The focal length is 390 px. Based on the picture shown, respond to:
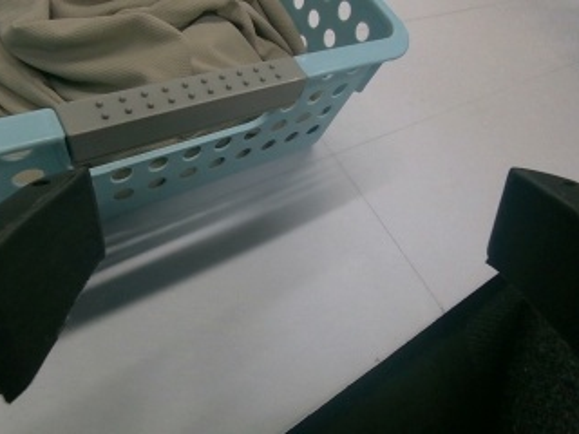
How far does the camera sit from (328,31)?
0.653 ft

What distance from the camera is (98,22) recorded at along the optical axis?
0.149m

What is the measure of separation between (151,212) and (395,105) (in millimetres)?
183

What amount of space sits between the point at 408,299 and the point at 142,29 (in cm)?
17.5

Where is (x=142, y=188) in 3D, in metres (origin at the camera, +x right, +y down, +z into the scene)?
(-0.063, -0.012, 0.166)

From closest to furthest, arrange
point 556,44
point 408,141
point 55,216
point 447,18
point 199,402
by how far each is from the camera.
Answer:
point 55,216 < point 199,402 < point 408,141 < point 447,18 < point 556,44

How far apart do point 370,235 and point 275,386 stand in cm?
9.4

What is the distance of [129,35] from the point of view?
152 mm

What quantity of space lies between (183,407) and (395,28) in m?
0.178

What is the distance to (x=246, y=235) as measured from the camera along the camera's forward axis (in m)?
0.193

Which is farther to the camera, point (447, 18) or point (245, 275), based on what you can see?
point (447, 18)

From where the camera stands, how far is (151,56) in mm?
151

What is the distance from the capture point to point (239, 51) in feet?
0.627

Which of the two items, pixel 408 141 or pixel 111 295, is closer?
pixel 111 295

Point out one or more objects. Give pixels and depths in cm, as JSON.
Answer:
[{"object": "tan cloth", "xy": [105, 42], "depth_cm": 15.1}]

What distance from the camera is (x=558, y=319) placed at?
75mm

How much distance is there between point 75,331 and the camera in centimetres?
15.0

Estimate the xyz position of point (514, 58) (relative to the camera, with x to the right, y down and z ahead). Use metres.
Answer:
(0.203, -0.143, 0.362)
